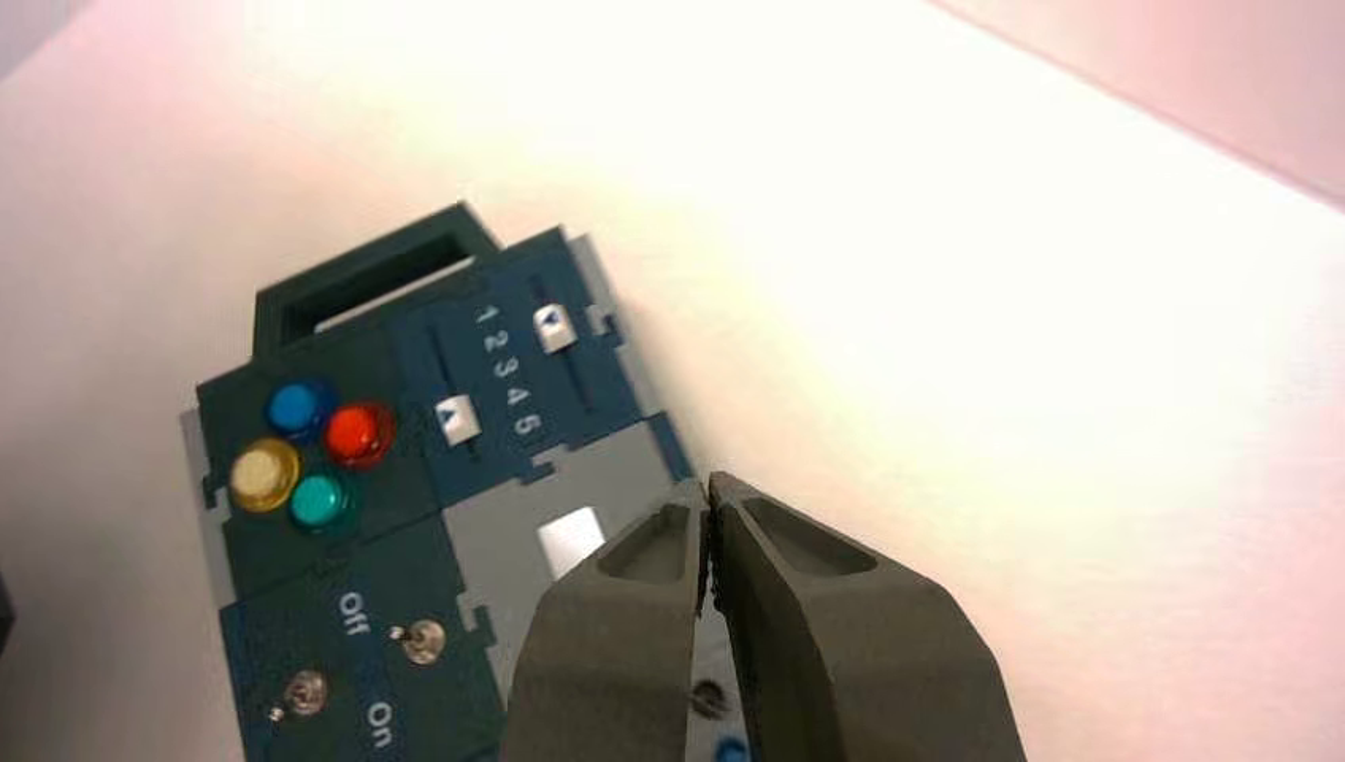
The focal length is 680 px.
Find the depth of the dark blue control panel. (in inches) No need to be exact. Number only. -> 12
